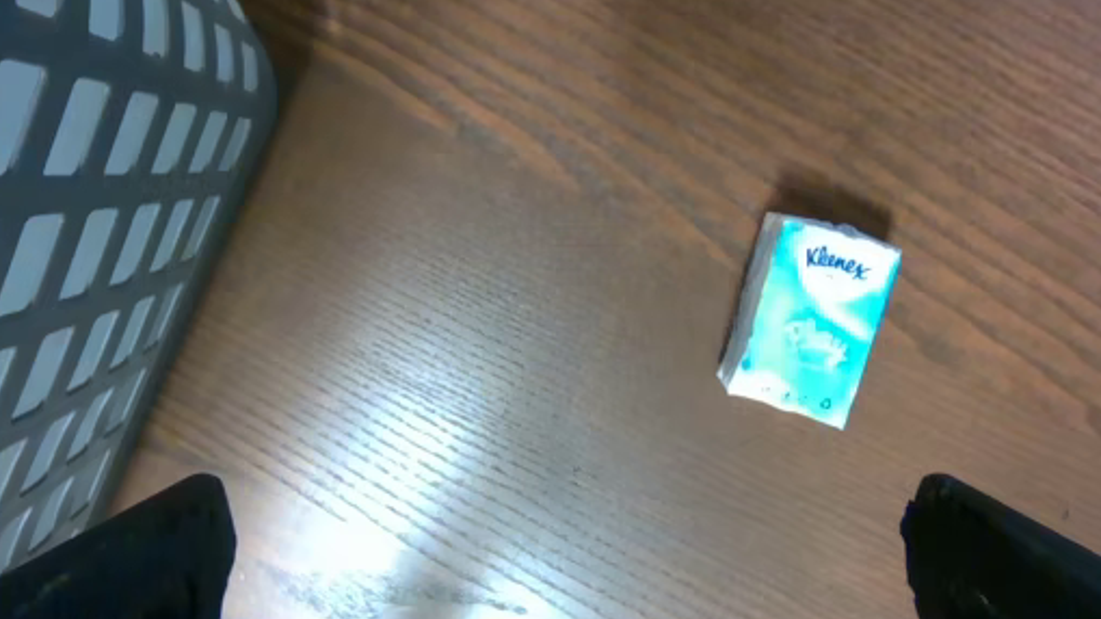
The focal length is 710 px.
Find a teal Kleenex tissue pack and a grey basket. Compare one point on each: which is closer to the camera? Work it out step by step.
Teal Kleenex tissue pack: at (823, 269), depth ≈ 27.2 cm
Grey basket: at (72, 104), depth ≈ 15.6 cm
Comparison: 15.6 < 27.2
Answer: grey basket
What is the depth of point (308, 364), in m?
0.314
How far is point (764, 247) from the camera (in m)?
0.285
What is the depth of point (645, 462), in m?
0.313
